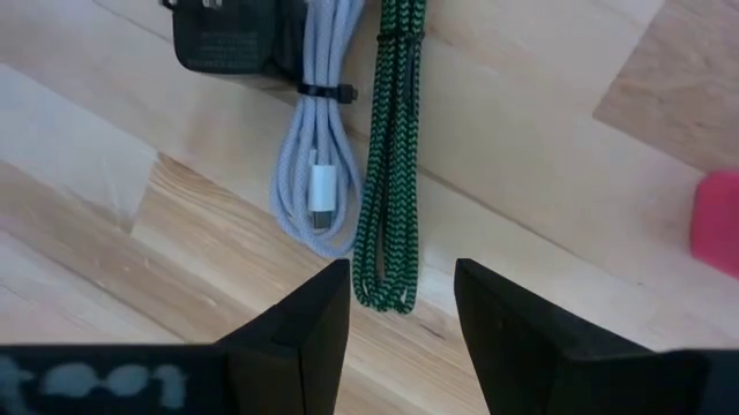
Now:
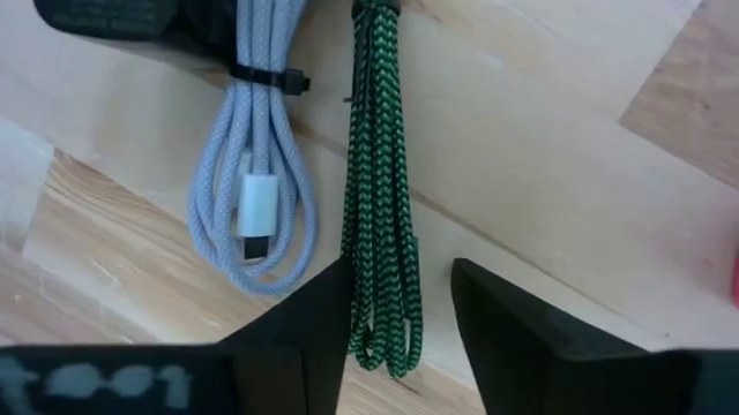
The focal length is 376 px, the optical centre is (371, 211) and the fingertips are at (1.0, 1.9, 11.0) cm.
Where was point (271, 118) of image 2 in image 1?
[330, 122]
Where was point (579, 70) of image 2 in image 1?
[558, 78]
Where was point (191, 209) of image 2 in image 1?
[273, 193]
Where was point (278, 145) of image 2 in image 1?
[335, 143]
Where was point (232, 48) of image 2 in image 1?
[300, 71]
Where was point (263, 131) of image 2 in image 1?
[324, 133]
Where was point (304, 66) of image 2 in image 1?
[352, 81]
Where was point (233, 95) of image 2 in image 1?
[302, 106]
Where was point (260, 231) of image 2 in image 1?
[326, 206]
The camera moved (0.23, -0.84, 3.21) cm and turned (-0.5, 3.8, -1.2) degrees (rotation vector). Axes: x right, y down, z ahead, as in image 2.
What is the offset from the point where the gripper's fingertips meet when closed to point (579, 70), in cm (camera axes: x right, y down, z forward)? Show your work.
In image 1: (558, 78)
Lens distortion: small
Corrected for the turn = (558, 78) rotated by (0.5, -3.8, 1.2) degrees = (531, 82)
Parallax in x = 531 - 579 = -48 px
Pixels from centre = 531 - 371 = 160 px
Depth = (focal length · move right - pixels from centre · move ahead) / parallax = (376 · 0.23 - 160 · 3.21) / (-48) = (86.48 - 513.6) / (-48) = -427.12 / (-48) = 8.9 cm
Right of the camera = (x - centre x) · depth / focal length = (579 - 371) · 8.9 / 376 = 4.9 cm
Down from the camera = (y - centre y) · depth / focal length = (70 - 211) · 8.9 / 376 = -3.3 cm
Offset = (right, down, depth) - fingertips = (4.9, -3.3, 8.9) - (1.0, 1.9, 11.0) = (3.9, -5.2, -2.1) cm
Would the fingertips close on that exact spot? no
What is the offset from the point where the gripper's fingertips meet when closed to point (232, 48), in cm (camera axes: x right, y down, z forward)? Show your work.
In image 1: (300, 71)
Lens distortion: small
Corrected for the turn = (300, 71) rotated by (0.5, -3.8, 1.2) degrees = (277, 63)
Parallax in x = 277 - 232 = 45 px
Pixels from centre = 277 - 371 = -94 px
Depth = (focal length · move right - pixels from centre · move ahead) / parallax = (376 · 0.23 - (-94) · 3.21) / 45 = (86.48 - (-301.74)) / 45 = 388.22 / 45 = 8.6 cm
Right of the camera = (x - centre x) · depth / focal length = (232 - 371) · 8.6 / 376 = -3.2 cm
Down from the camera = (y - centre y) · depth / focal length = (48 - 211) · 8.6 / 376 = -3.7 cm
Offset = (right, down, depth) - fingertips = (-3.2, -3.7, 8.6) - (1.0, 1.9, 11.0) = (-4.2, -5.6, -2.4) cm
Would the fingertips close on that exact spot? no
